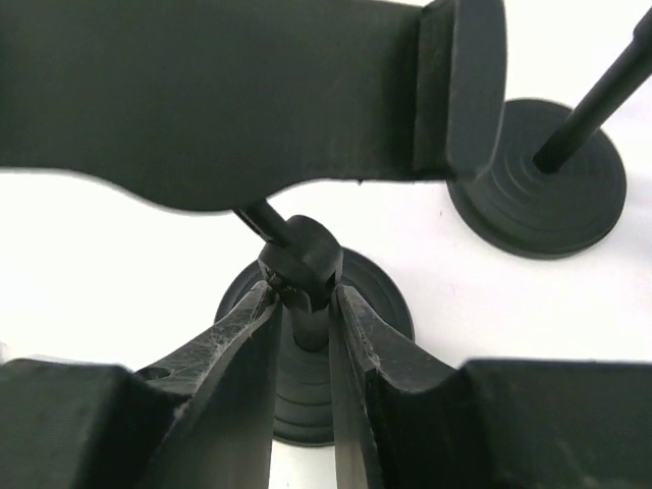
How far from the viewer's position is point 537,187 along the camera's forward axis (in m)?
0.280

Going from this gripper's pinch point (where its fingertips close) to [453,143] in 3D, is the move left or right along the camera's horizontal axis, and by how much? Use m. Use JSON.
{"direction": "right", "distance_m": 0.027}

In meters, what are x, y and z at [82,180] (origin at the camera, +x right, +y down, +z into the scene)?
(-0.166, -0.043, 0.292)

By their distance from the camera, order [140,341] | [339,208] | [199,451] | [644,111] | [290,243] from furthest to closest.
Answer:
[644,111] → [339,208] → [140,341] → [290,243] → [199,451]

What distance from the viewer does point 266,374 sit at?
0.382ft

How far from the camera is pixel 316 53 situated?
0.067 meters

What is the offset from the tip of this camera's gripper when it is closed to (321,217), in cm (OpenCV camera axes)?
(0.4, -3.5, 13.8)

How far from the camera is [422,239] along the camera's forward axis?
28.4 cm

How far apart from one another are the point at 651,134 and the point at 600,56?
0.238 feet

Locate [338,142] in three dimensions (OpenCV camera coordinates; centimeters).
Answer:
(0.2, -1.6, 7.1)

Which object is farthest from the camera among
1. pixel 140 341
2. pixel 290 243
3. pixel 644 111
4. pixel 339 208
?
pixel 644 111

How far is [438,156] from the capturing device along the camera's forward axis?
7.0 centimetres

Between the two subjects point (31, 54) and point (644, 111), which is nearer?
point (31, 54)

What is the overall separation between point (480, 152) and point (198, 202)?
0.045 metres

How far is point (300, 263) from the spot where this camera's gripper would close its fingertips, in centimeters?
3.4

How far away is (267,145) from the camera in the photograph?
0.068 m

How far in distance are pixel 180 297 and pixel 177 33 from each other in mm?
226

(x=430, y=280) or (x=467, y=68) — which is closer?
(x=467, y=68)

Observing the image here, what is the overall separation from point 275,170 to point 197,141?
0.013 m

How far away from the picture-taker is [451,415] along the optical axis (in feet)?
0.133

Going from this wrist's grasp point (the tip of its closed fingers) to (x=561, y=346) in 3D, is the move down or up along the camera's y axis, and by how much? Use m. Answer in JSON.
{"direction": "down", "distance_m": 0.043}

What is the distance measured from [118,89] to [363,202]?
23.8 centimetres

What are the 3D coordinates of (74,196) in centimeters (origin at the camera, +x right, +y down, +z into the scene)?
(-16.8, -3.2, 28.8)

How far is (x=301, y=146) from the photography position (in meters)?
0.069

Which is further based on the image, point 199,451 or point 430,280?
point 430,280

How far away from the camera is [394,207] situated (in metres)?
0.291

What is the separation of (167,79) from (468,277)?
246 millimetres
